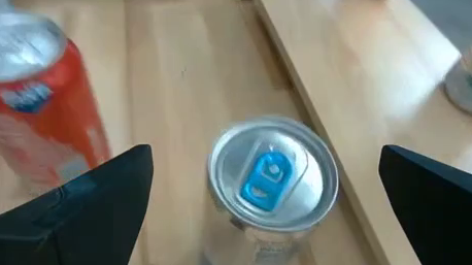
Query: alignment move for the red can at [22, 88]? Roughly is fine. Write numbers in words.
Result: left by twelve centimetres, up by one centimetre
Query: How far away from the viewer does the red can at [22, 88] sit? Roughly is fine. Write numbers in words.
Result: sixteen centimetres
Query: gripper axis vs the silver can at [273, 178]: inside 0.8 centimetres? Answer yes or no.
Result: no
